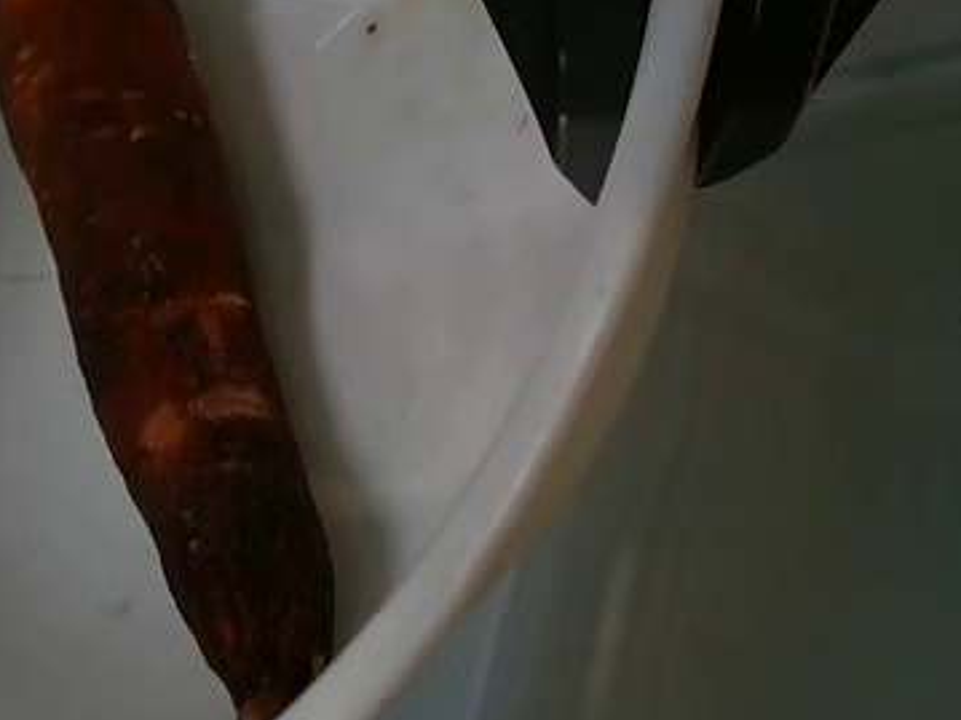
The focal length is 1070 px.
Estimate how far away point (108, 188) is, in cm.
12.7
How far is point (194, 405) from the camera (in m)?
0.115
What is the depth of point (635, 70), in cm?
7.2
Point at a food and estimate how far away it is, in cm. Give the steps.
Location: (103, 97)
Edge pixels: (69, 323), (248, 268)
Apparent size = √((248 - 69)² + (323 - 268)²) = 187 px
Actual size ≈ 2.2 cm
Depth = focal length · actual size / apparent size = 1070 · 2.2 / 187 = 12.6 cm
